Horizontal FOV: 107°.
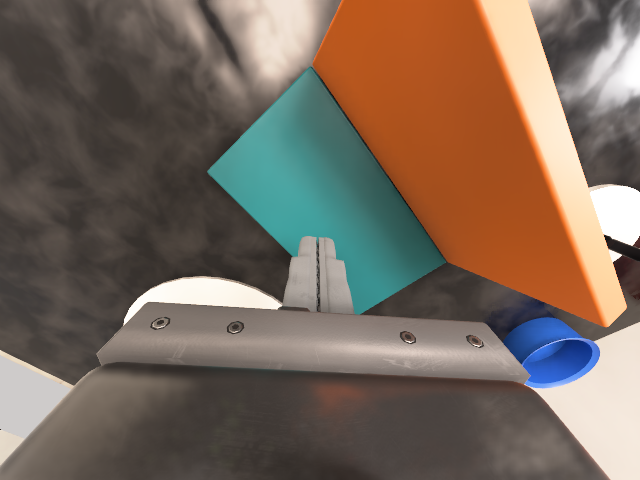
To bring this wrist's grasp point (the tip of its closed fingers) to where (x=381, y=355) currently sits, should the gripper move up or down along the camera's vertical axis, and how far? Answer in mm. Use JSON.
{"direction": "down", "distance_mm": 24}

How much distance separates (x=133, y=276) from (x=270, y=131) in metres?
0.25

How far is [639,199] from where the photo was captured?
0.24 metres

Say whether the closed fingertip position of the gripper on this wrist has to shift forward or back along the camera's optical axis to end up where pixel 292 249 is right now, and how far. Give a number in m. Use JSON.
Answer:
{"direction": "forward", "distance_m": 0.075}

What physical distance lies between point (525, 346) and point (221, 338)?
1.320 feet

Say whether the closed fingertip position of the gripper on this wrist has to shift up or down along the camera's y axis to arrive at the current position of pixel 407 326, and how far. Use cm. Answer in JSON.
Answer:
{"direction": "down", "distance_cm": 2.1}

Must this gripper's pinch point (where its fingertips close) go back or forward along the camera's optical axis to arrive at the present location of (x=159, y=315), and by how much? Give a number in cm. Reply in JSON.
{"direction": "back", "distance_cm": 9.5}

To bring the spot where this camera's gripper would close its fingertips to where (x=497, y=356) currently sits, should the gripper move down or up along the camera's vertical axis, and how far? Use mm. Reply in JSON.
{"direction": "down", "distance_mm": 26}

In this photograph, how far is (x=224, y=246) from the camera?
27.0 cm

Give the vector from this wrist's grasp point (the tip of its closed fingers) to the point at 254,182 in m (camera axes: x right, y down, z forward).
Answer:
(-0.055, -0.058, 0.045)

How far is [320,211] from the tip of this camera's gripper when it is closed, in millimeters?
66

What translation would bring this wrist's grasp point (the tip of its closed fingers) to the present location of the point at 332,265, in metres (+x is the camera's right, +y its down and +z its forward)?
(0.009, 0.007, -0.038)

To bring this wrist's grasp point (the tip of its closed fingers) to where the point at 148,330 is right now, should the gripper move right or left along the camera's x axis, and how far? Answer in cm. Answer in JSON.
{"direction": "left", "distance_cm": 4.4}

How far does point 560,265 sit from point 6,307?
0.57 meters

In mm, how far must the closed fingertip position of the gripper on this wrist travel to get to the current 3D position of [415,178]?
91

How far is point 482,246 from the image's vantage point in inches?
6.77

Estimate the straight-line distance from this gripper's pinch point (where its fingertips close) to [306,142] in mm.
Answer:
93

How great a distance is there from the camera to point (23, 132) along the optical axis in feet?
0.71

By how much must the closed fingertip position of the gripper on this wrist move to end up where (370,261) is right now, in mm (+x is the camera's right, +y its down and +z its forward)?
(55, 16, 82)

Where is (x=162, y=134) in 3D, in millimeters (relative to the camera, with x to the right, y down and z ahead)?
(-146, -98, 218)
